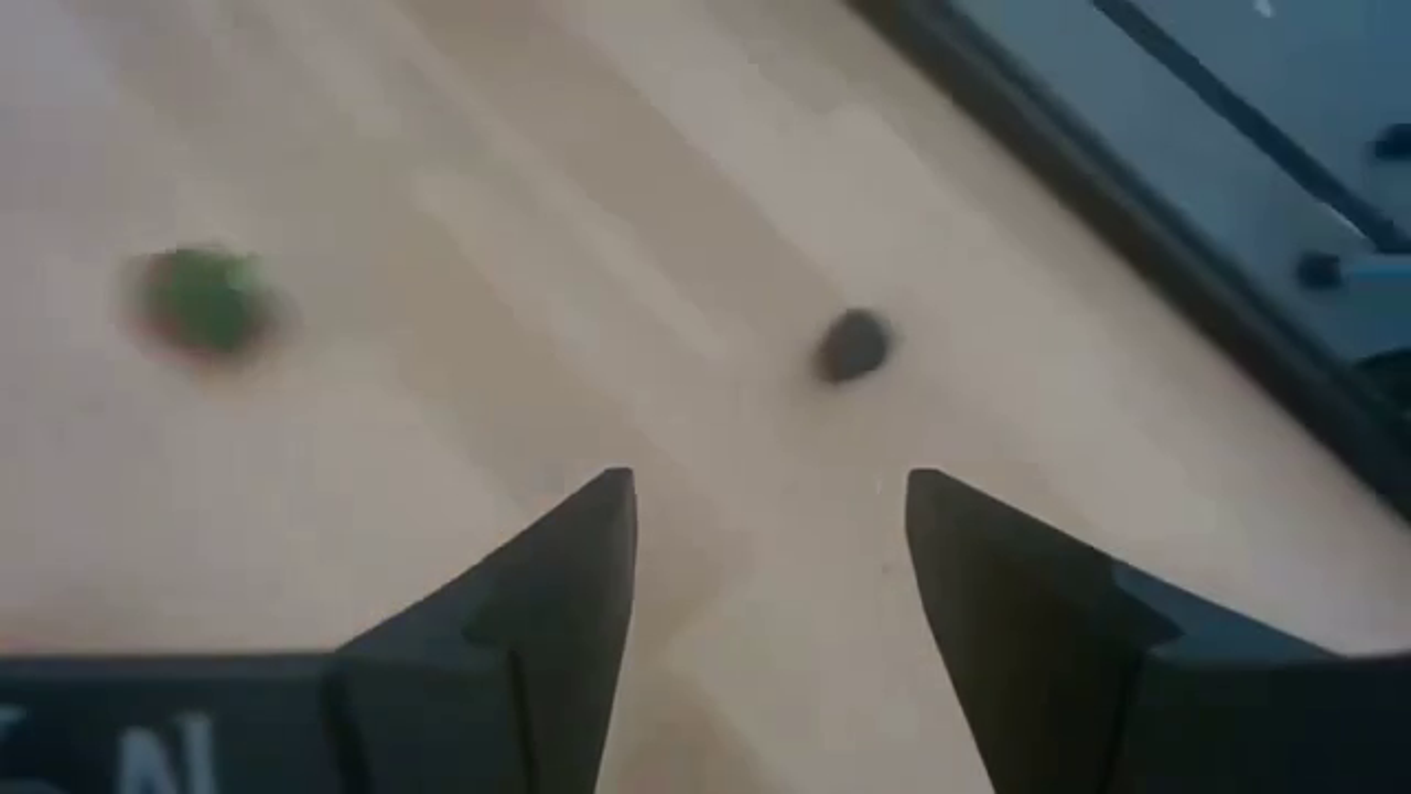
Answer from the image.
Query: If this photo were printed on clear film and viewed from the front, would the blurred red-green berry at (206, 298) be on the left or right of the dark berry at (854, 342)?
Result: left
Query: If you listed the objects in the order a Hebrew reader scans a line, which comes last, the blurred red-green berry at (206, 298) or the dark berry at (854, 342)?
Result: the blurred red-green berry
